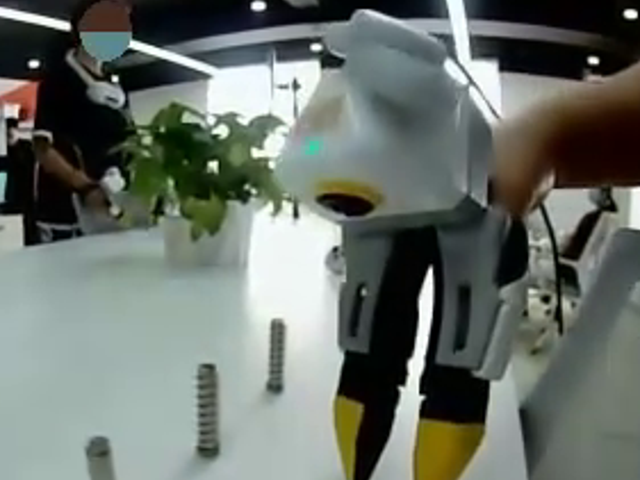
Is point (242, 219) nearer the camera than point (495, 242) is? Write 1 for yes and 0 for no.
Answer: 0
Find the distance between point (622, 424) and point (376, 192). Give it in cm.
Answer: 22.2
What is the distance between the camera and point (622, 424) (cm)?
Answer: 24.2
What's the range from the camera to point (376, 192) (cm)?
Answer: 17.3
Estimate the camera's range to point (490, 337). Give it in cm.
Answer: 17.7
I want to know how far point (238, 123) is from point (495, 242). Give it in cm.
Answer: 74.2
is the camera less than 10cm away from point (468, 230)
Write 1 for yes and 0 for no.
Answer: 0
